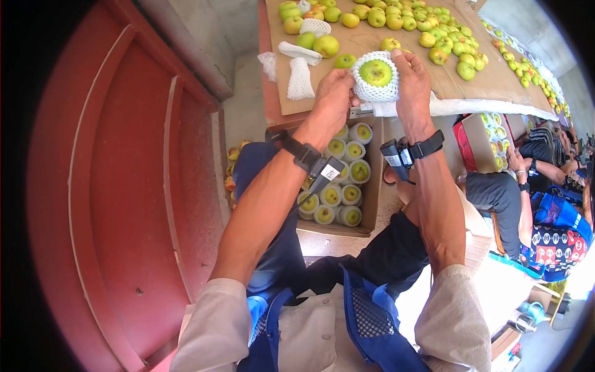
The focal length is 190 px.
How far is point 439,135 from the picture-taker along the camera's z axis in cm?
25.0

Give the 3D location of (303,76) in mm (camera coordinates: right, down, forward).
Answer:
(-27, -272, 391)

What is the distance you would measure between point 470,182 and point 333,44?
2.017 feet

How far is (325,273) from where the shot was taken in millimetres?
466

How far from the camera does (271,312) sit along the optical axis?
0.704 feet

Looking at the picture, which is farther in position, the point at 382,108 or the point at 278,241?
the point at 382,108

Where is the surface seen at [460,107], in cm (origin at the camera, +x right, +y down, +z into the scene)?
(44.5, -26.0, 41.3)

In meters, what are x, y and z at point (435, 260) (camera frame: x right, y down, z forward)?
(0.218, 0.123, 0.280)

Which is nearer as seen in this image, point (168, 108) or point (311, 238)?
point (168, 108)

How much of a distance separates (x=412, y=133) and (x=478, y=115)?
722mm

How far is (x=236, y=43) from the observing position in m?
0.764

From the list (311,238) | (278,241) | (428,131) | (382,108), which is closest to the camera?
(428,131)

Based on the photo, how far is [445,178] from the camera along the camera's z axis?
10.28 inches

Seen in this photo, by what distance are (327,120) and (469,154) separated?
0.920 meters

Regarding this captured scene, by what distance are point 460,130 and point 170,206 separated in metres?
1.272

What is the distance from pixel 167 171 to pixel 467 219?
108.9 cm

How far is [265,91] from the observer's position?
0.417 meters

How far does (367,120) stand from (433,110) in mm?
291

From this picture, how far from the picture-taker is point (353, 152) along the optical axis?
66.0 cm

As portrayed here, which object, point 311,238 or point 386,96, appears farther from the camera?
point 311,238

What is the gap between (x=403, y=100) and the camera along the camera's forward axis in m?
0.262

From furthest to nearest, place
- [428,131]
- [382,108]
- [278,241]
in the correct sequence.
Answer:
1. [382,108]
2. [278,241]
3. [428,131]

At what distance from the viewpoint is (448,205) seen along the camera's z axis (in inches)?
10.39
